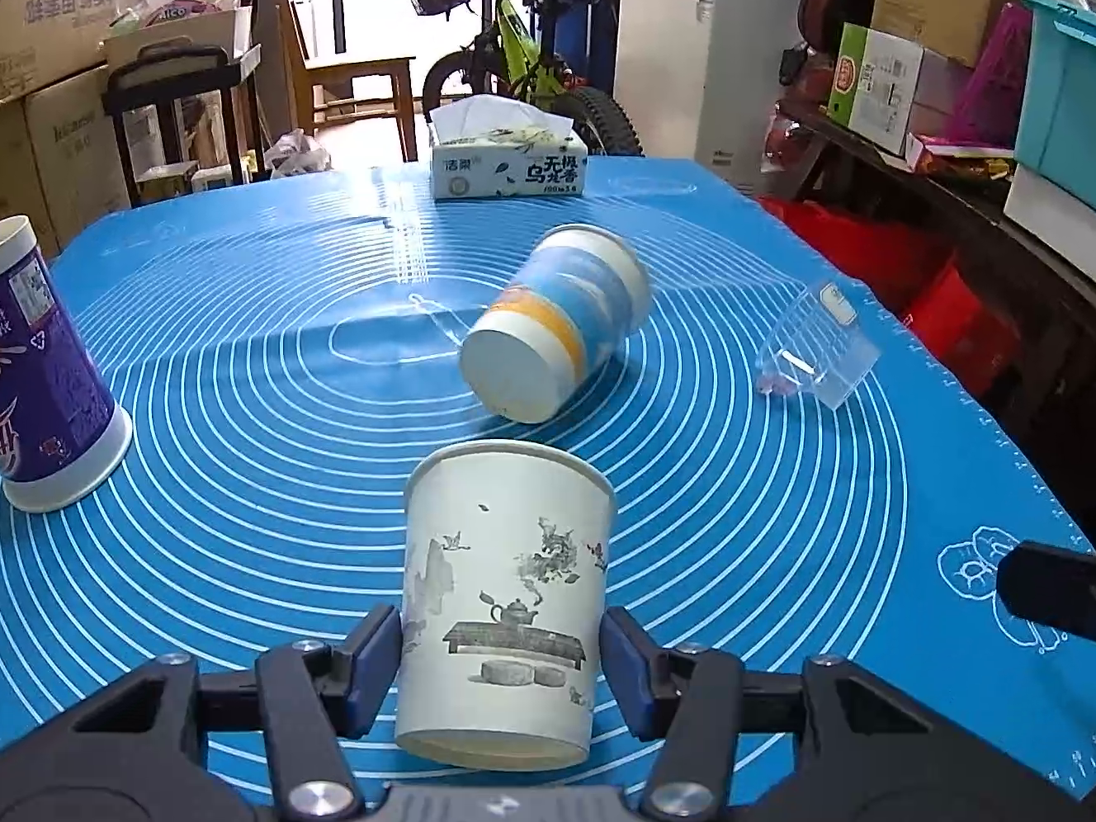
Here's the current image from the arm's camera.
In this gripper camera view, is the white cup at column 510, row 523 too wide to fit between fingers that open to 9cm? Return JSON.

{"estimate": false}

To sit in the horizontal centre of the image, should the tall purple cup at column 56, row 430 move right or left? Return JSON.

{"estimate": "right"}

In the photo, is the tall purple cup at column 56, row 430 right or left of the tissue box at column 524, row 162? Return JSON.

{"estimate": "left"}

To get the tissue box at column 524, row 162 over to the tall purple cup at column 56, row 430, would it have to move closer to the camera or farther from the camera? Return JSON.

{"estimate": "closer"}

